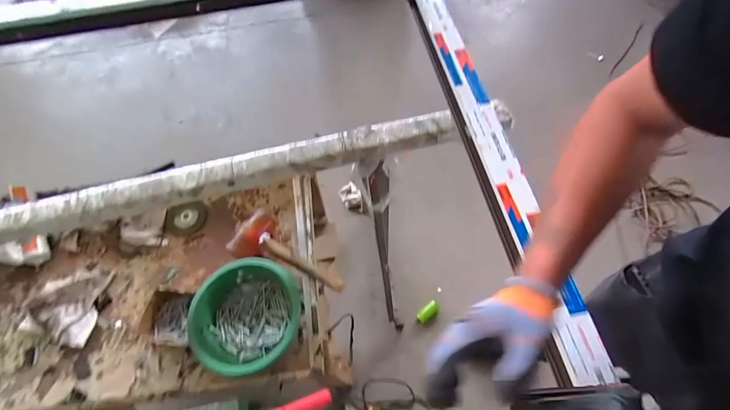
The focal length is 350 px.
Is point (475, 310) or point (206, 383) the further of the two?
point (206, 383)

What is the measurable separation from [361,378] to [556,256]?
1.03 metres

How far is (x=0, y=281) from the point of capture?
2.836 feet

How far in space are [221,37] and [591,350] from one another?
2445 millimetres

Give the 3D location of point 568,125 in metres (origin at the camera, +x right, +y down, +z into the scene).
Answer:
(1.053, -0.410, 1.840)

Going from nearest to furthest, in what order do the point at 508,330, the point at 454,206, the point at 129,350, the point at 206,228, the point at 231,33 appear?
the point at 508,330 < the point at 129,350 < the point at 206,228 < the point at 454,206 < the point at 231,33

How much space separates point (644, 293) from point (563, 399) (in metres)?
0.26

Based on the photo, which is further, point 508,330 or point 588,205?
point 588,205

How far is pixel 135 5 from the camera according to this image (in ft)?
3.04

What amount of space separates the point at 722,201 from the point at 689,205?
135 mm

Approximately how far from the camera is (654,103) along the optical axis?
361mm

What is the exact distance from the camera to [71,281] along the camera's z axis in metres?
0.83

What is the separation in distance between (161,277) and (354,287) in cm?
70.2

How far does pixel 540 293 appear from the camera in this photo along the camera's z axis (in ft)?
1.18

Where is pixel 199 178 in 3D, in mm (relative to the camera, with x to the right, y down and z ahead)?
(-323, -51, 692)

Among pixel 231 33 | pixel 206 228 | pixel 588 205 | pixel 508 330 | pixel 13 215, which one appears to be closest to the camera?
pixel 508 330

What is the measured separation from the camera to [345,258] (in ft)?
4.45

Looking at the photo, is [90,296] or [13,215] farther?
[90,296]

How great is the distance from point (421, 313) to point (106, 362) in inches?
37.56

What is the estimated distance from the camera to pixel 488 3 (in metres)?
2.32

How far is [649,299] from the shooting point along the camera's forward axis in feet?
1.62

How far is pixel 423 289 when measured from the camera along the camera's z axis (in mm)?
1308

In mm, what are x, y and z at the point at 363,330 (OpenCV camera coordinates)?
(-5, 487, 1370)
